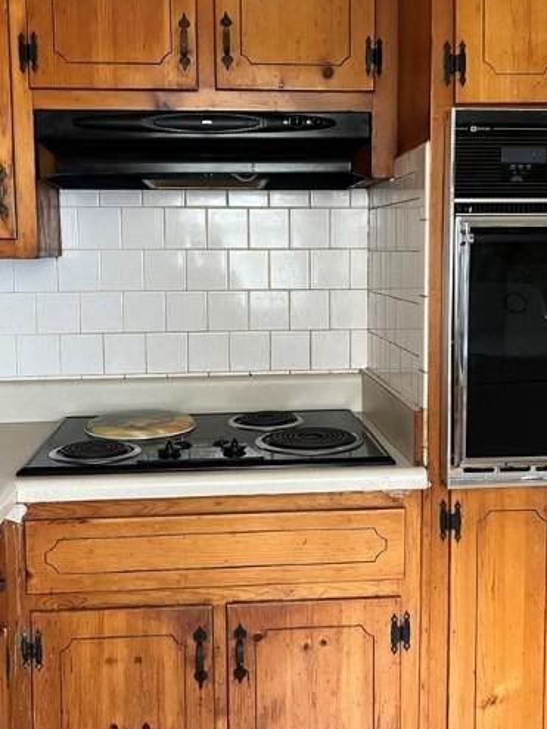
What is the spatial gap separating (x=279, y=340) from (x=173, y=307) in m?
0.33

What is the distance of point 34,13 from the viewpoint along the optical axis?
207cm

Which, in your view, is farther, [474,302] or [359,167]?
[359,167]

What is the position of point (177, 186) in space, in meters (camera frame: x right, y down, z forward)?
(-0.26, -0.49, 2.30)

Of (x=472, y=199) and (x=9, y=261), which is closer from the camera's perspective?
(x=472, y=199)

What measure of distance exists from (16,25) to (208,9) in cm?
47

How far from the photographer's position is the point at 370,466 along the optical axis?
6.43 feet

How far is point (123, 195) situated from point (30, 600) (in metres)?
1.15

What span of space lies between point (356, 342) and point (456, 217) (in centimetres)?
79

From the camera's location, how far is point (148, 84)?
2.11m

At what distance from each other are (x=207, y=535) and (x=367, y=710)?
57 centimetres

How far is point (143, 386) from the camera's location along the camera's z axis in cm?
253

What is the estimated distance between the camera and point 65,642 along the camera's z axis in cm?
196

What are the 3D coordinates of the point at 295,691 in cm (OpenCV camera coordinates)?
(5, 76, 201)

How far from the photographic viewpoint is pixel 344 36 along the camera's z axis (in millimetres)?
2111

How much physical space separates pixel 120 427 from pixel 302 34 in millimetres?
1129

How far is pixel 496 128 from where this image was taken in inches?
72.3

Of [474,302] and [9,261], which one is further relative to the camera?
[9,261]

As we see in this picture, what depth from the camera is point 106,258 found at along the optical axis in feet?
8.19

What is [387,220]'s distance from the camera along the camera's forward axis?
7.50ft

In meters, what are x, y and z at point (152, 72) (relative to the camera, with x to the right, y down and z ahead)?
(-0.30, -0.73, 2.10)
